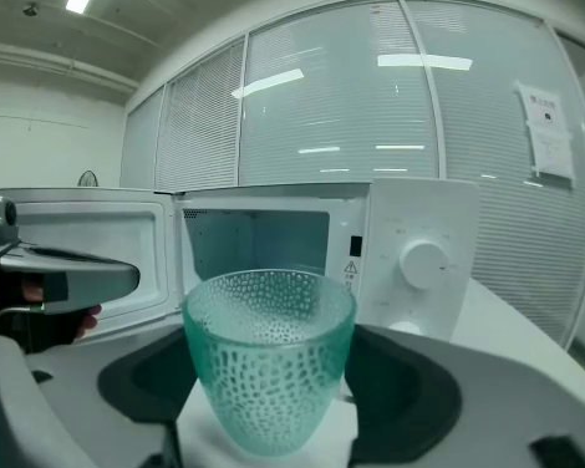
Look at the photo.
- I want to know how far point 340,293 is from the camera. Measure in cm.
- 9 centimeters
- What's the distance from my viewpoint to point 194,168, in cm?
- 125 centimeters
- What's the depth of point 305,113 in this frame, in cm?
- 89 centimeters
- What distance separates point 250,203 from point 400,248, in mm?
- 188 millimeters
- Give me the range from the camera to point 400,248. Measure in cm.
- 15 centimeters
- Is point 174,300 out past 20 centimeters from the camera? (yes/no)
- yes
